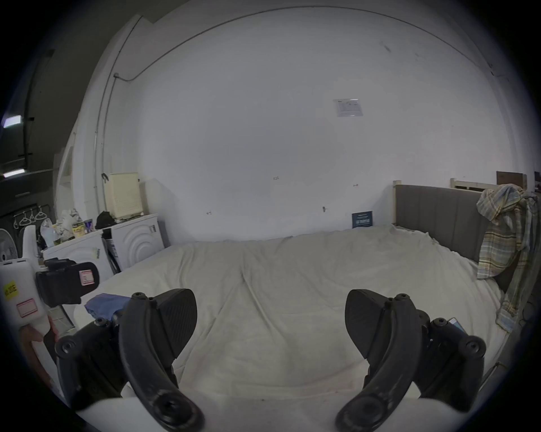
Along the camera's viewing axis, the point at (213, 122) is 121 centimetres out.
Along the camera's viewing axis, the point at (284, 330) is 38 centimetres out.
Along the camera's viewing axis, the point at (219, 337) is 36 centimetres out.
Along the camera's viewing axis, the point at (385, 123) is 94 centimetres out.
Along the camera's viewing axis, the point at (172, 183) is 141 centimetres out.
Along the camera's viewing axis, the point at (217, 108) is 118 centimetres out.
